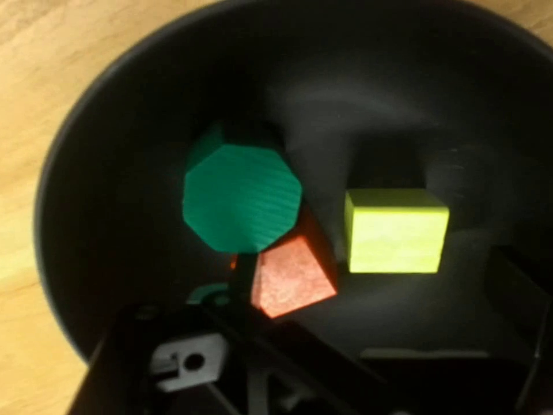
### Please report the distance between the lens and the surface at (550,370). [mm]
Roughly 79 mm

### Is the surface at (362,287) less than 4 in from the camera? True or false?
False

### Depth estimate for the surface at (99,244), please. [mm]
Roughly 149 mm

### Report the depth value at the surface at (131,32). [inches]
Roughly 6.0 in

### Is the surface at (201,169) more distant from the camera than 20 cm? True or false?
False

